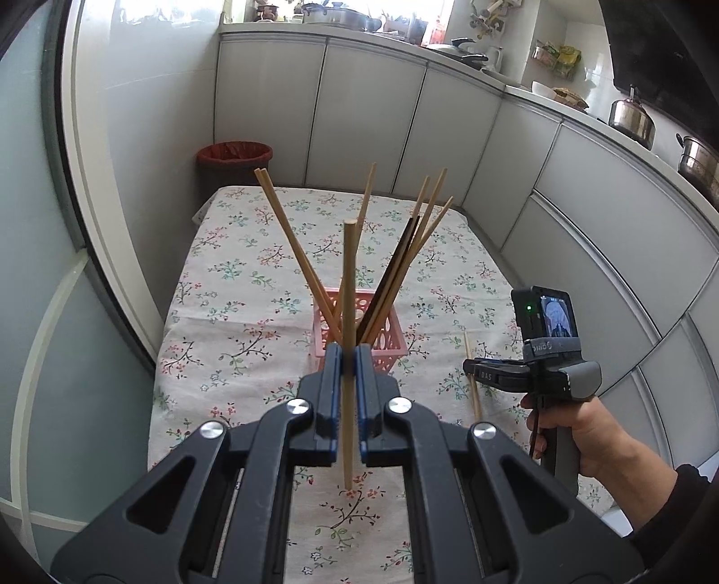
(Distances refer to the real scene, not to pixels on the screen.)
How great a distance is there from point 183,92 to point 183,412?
77.9 centimetres

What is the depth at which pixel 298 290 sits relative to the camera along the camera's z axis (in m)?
0.38

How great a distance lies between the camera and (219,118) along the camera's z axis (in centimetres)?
85.1

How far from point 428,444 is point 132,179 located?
621mm

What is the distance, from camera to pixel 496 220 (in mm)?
1074

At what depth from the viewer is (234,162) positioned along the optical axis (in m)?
0.72

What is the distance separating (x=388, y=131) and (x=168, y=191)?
85.2cm

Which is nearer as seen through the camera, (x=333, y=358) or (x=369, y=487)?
(x=333, y=358)

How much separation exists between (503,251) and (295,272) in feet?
3.25

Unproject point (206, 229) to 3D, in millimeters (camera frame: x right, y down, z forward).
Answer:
(-244, -93, 433)

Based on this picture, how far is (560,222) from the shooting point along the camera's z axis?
0.73m

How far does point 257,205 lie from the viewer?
0.51 m

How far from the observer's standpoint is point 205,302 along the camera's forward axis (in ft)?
1.09

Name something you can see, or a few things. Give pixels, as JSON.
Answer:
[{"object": "pink basket", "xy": [387, 342]}]

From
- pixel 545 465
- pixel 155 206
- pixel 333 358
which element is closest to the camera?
pixel 333 358

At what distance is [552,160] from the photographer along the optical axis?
0.73 m

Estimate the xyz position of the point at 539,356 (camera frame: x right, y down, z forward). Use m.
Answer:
(0.168, 0.064, 0.193)

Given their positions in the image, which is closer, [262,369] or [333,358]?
[333,358]
